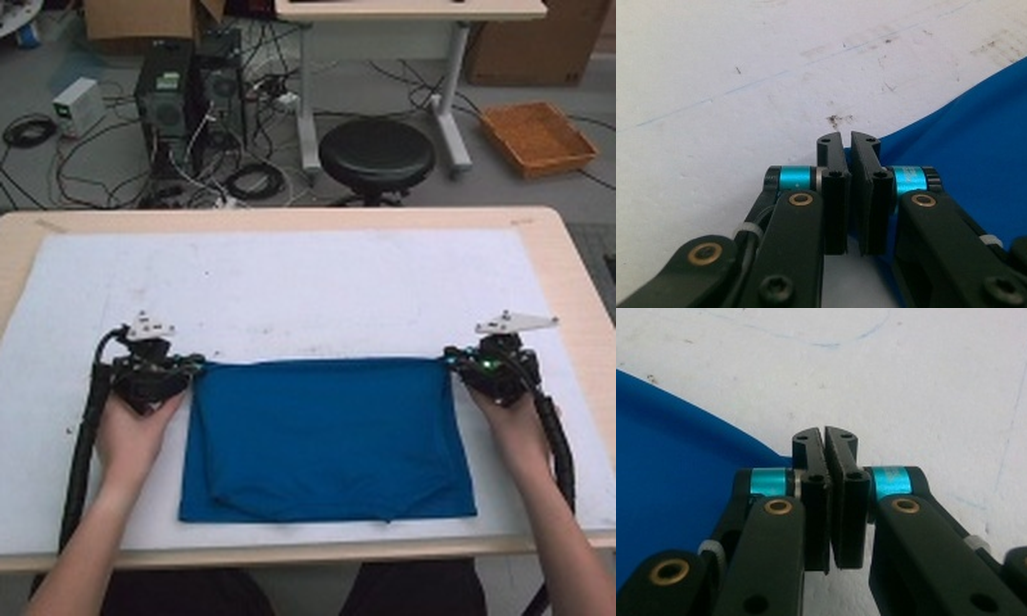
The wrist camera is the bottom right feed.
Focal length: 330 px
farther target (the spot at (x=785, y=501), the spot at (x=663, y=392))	The spot at (x=663, y=392)
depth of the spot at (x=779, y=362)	159mm
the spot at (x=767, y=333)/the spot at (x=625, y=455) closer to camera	The spot at (x=625, y=455)
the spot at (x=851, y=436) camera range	104mm
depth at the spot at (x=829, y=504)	86mm
